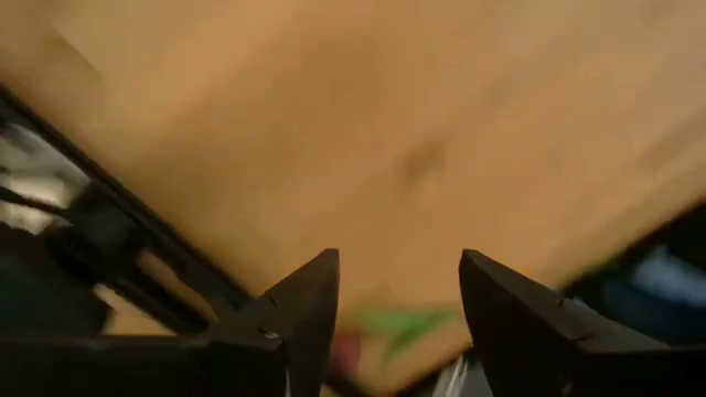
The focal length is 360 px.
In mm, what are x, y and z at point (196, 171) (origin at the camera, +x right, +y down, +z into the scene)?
(-133, -26, 298)

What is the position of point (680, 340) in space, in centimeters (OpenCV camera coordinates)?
(37.4, 16.0, 40.9)

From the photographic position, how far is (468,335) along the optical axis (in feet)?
1.331

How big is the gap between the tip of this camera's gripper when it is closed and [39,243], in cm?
20.2

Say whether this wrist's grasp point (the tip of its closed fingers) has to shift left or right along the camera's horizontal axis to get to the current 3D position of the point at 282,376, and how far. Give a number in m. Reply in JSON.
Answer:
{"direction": "left", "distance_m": 0.022}

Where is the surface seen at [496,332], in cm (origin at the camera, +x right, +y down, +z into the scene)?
(3.0, 2.8, 7.6)

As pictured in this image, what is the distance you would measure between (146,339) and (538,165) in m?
0.356

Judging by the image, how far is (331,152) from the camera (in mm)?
305

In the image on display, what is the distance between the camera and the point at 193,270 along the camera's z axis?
1.029 ft

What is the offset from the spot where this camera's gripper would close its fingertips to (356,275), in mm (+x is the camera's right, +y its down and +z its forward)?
(-9, 54, 247)

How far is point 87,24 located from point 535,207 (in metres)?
0.399

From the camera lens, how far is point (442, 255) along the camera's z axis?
0.359 m

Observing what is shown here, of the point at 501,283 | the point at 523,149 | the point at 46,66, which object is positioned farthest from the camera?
the point at 523,149

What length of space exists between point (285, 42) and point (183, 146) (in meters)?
0.116

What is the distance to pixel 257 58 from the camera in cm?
26.9

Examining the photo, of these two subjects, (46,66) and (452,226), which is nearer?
(46,66)

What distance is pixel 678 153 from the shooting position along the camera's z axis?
1.123 feet

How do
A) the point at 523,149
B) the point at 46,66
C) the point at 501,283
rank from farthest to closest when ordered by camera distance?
the point at 523,149, the point at 46,66, the point at 501,283

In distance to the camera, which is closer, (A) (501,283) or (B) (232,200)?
(A) (501,283)

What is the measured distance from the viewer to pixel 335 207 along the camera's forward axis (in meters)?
0.325

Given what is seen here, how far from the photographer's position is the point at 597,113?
317 millimetres

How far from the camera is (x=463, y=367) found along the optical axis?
425 millimetres

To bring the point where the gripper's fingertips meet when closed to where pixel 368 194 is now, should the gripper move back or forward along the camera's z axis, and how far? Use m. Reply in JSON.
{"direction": "forward", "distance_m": 0.215}

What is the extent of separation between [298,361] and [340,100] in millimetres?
249

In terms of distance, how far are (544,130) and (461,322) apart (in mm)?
220

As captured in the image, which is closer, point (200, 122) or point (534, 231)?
point (200, 122)

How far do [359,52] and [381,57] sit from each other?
0.018 metres
